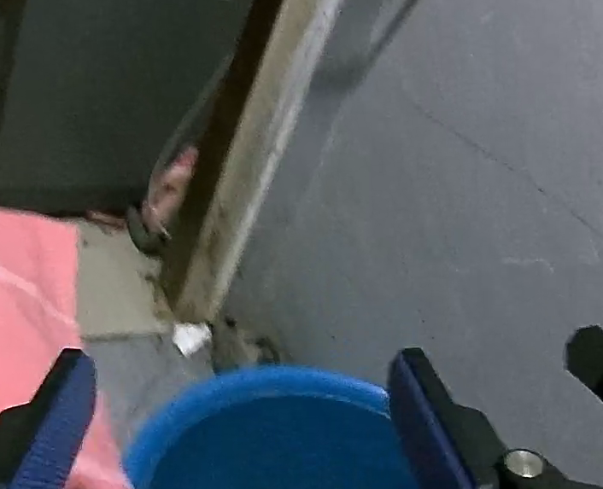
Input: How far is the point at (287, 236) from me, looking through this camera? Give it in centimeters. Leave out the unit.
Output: 98.8
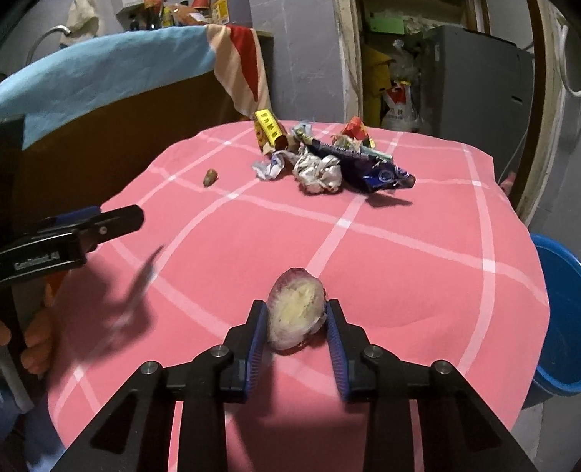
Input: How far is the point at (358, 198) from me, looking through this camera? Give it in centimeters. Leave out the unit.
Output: 18.6
